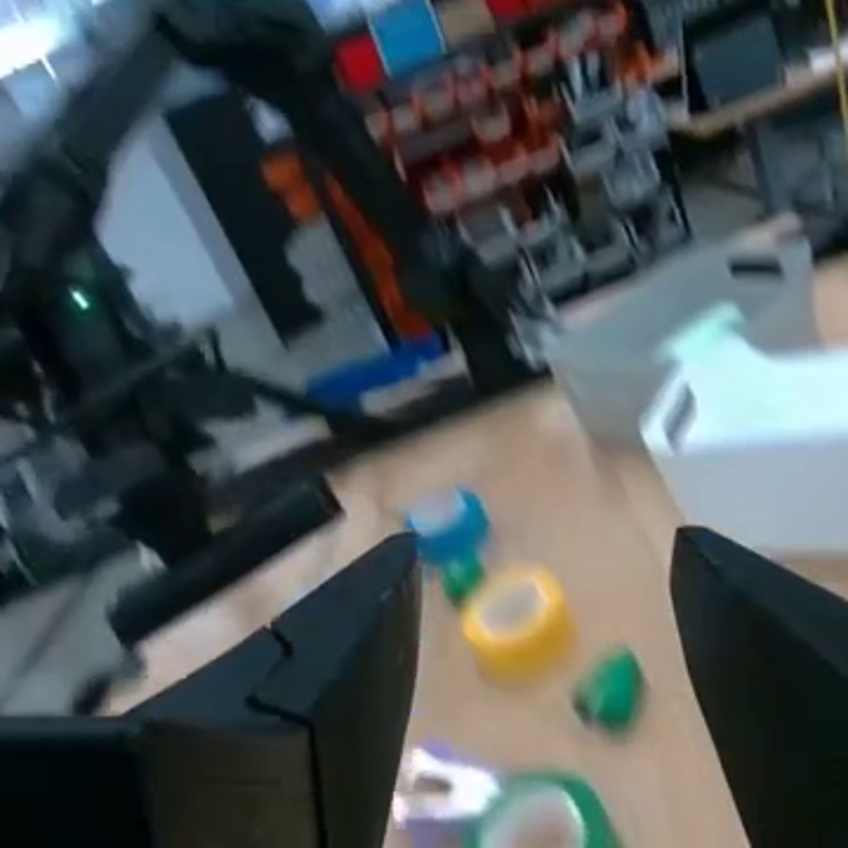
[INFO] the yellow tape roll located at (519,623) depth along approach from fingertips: 29.1 cm
